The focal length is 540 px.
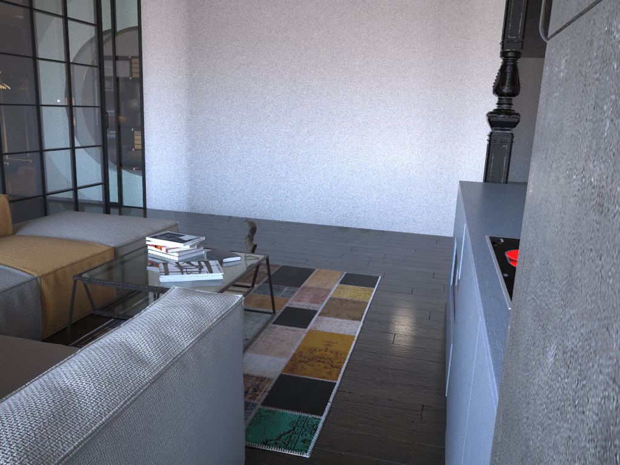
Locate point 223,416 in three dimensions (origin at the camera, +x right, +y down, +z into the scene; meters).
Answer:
(-0.25, 0.52, 1.56)

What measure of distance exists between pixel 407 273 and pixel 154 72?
12.5ft

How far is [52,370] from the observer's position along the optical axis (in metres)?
1.25

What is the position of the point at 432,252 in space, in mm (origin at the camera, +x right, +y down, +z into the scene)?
(1140, 157, 5018)

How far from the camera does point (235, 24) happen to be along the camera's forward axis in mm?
5800

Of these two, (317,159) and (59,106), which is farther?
(317,159)

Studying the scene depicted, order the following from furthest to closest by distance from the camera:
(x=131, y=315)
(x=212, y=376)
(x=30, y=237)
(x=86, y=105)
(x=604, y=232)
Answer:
(x=86, y=105), (x=30, y=237), (x=131, y=315), (x=212, y=376), (x=604, y=232)

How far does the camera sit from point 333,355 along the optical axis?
9.21 ft

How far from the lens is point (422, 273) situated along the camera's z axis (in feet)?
14.2

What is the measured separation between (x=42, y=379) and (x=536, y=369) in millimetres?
1073

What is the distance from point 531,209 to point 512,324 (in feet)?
0.49

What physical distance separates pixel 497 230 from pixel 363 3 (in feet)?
13.6

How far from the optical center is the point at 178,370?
134cm

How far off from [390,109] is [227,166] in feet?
6.36

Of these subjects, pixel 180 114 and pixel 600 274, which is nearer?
pixel 600 274

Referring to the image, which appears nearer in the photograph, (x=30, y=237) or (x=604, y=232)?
(x=604, y=232)

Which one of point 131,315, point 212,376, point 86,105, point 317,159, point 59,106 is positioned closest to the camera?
point 212,376

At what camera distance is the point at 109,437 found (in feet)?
3.51

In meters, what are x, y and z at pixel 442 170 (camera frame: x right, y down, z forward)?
(1.39, -0.68, 5.60)

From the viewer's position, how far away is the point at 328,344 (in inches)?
115

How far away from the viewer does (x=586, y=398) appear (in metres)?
0.34

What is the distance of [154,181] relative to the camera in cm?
644

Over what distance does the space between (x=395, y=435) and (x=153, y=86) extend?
5.22 meters
